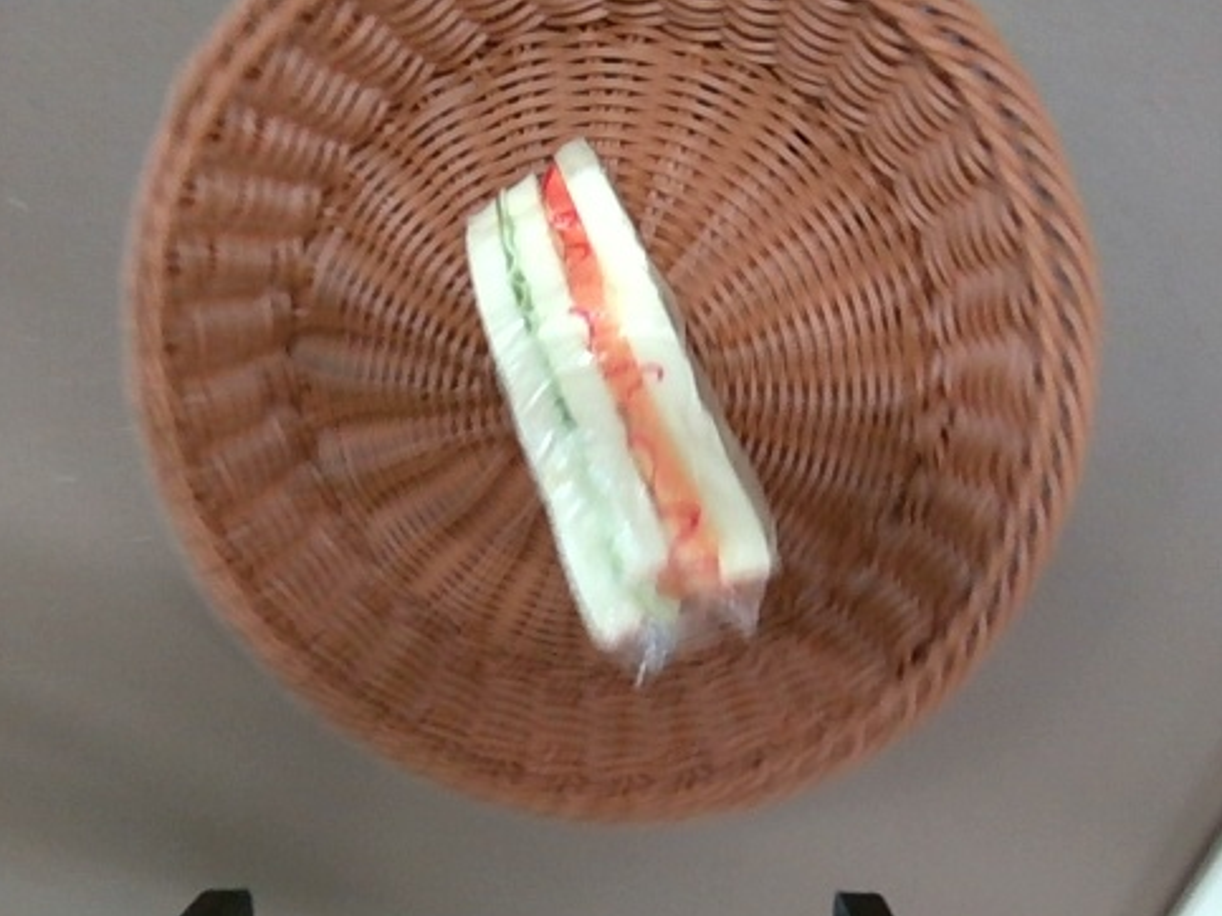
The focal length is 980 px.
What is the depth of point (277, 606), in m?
0.342
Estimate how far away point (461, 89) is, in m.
0.310
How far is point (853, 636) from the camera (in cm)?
34.2
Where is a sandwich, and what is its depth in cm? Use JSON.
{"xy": [611, 403], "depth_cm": 25.7}
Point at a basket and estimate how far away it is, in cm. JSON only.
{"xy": [213, 350], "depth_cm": 32.1}
